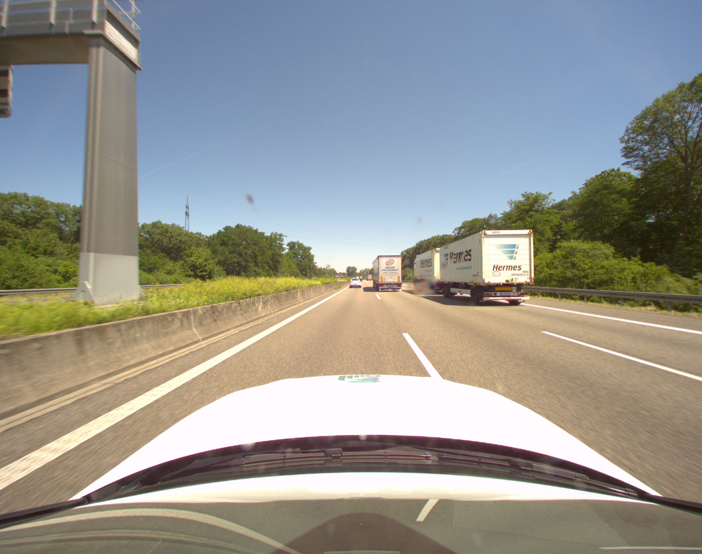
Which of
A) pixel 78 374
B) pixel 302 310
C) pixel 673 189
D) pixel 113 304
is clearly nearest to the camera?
pixel 78 374

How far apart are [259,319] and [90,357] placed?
19.8ft

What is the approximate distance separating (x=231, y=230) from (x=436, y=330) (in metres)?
59.2

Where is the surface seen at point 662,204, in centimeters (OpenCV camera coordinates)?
(3781, -869, 3238)

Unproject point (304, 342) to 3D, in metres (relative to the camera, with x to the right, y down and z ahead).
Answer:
(-1.23, 1.59, 6.26)

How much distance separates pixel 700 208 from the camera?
36.2 metres

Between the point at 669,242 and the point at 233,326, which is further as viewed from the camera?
the point at 669,242

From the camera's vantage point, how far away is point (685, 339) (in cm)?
605

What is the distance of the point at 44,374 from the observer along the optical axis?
3.47 m

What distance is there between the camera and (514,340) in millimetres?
6210

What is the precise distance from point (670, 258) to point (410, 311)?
125ft

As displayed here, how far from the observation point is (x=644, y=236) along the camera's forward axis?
130 ft

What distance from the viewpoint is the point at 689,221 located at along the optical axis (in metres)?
34.4

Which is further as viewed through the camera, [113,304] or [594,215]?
[594,215]

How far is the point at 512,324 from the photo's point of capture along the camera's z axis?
8.22m

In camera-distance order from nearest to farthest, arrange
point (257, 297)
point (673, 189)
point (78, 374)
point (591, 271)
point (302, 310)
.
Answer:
point (78, 374) < point (257, 297) < point (302, 310) < point (591, 271) < point (673, 189)

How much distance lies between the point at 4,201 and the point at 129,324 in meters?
90.8

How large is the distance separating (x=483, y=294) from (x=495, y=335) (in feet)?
23.5

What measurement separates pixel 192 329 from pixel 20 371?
317 cm

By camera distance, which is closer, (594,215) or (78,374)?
(78,374)

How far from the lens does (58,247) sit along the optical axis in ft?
108

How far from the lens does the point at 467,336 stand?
663 cm

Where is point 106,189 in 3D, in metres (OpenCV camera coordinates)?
(-5.57, -1.90, 5.86)
